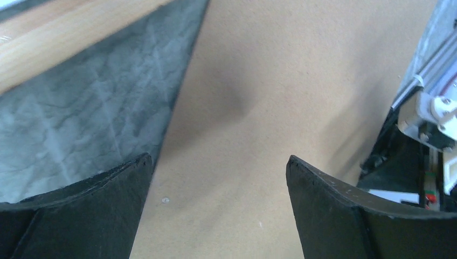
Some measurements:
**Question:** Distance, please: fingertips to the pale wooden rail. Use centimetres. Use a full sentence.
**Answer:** The pale wooden rail sits 10.4cm from the gripper's fingertips.

